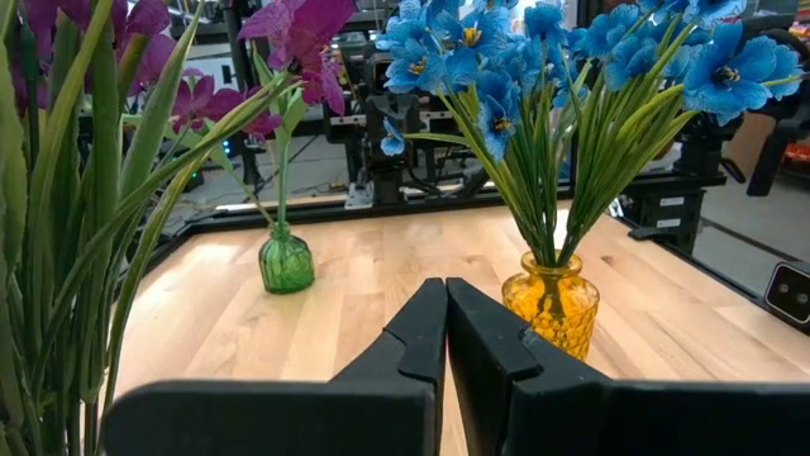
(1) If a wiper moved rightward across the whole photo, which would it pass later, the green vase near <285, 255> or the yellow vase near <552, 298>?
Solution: the yellow vase
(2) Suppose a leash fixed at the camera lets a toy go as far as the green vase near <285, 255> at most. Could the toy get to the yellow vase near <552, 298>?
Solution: yes
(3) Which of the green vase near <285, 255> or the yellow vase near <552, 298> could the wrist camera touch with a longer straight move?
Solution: the green vase
